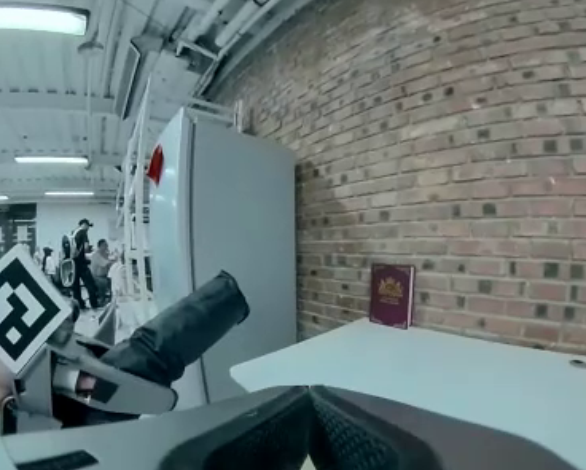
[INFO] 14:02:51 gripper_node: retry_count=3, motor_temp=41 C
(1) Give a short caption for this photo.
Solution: Robot gripper facing a white table by a brick wall
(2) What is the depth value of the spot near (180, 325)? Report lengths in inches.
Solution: 8.6 inches
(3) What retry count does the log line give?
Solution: The log line gives a retry count of 3.
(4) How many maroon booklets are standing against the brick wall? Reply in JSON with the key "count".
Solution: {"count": 1}
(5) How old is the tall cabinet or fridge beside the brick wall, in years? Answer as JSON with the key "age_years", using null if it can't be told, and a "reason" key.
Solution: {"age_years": null, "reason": "The photo does not show how old it is."}
